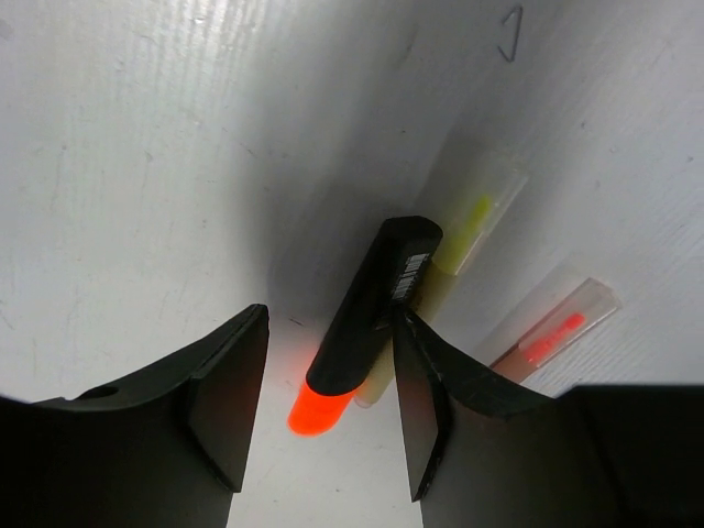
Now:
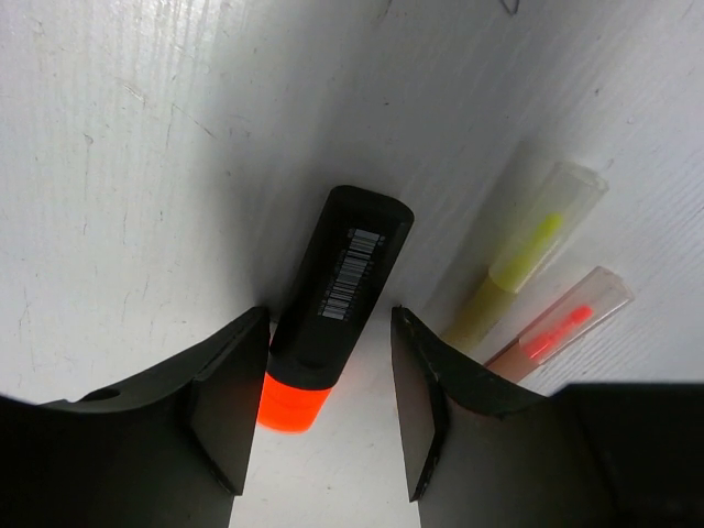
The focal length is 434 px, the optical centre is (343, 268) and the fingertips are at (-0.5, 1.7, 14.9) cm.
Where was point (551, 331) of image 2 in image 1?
[548, 337]
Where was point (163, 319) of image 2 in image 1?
[196, 318]
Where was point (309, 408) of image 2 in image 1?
[331, 412]
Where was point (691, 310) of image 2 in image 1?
[676, 320]
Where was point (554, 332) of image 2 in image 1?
[551, 337]
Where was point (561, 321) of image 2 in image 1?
[557, 327]
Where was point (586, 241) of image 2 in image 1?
[578, 255]
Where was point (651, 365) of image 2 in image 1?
[644, 369]
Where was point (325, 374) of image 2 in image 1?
[349, 380]
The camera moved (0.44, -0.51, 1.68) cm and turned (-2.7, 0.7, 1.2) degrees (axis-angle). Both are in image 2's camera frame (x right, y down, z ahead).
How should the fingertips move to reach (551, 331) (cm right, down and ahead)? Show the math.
Match in image 1: (548, 337)
Lens distortion: small
Corrected for the turn = (548, 337) rotated by (2.7, -0.7, -1.2) degrees = (541, 312)
Disparity in y = 312 - 331 = -19 px
Pixels from centre = 312 - 268 = 44 px
Depth = (focal length * move down - pixels from centre * move ahead) / disparity = (434 * (-0.51) - 44 * 1.68) / (-19) = (-221.34 - 73.92) / (-19) = -295.26 / (-19) = 15.5 cm
Right of the camera = (x - centre x) * depth / focal length = (551 - 343) * 15.5 / 434 = 7.4 cm
Down from the camera = (y - centre y) * depth / focal length = (331 - 268) * 15.5 / 434 = 2.2 cm
From the fingertips = (right, down, depth) - fingertips = (7.4, 2.2, 15.5) - (-0.5, 1.7, 14.9) = (7.9, 0.5, 0.6) cm
Would the fingertips close on that exact spot? no
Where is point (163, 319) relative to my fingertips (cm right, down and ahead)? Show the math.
Match in image 1: (196, 318)
Lens distortion: small
Corrected for the turn = (196, 318) rotated by (2.7, -0.7, -1.2) degrees = (192, 301)
Disparity in x = 192 - 163 = 29 px
Pixels from centre = 192 - 343 = -151 px
Depth = (focal length * move right - pixels from centre * move ahead) / disparity = (434 * 0.44 - (-151) * 1.68) / 29 = (190.96 - (-253.68)) / 29 = 444.64 / 29 = 15.3 cm
Right of the camera = (x - centre x) * depth / focal length = (163 - 343) * 15.3 / 434 = -6.3 cm
Down from the camera = (y - centre y) * depth / focal length = (319 - 268) * 15.3 / 434 = 1.8 cm
From the fingertips = (right, down, depth) - fingertips = (-6.3, 1.8, 15.3) - (-0.5, 1.7, 14.9) = (-5.8, 0.1, 0.4) cm
Would the fingertips close on that exact spot? no
